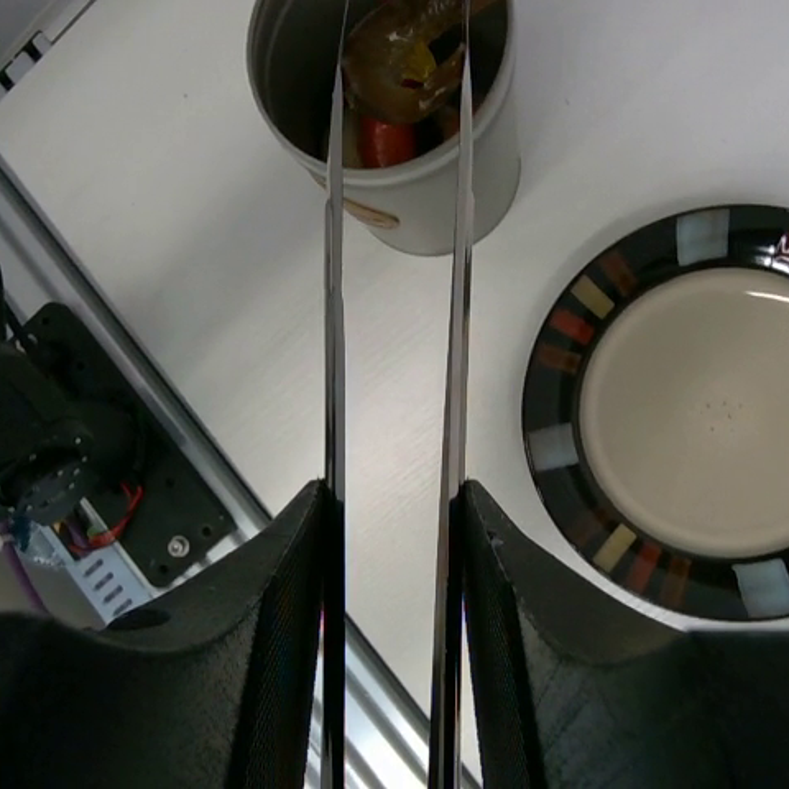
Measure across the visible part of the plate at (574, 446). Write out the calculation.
Real size ≈ 21.9 cm
Edge pixels: (729, 207), (729, 618)
Size in pixels = 618 - 207 = 411 px
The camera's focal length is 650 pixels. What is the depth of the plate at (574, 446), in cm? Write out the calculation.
Distance from the camera = focal length * real size / size in pixels = 650 * 21.9 / 411 = 34.6 cm
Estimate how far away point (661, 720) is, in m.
0.034
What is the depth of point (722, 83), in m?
0.361
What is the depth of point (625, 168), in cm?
37.2
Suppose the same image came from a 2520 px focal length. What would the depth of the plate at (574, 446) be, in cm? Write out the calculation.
Distance from the camera = focal length * real size / size in pixels = 2520 * 21.9 / 411 = 134.3 cm
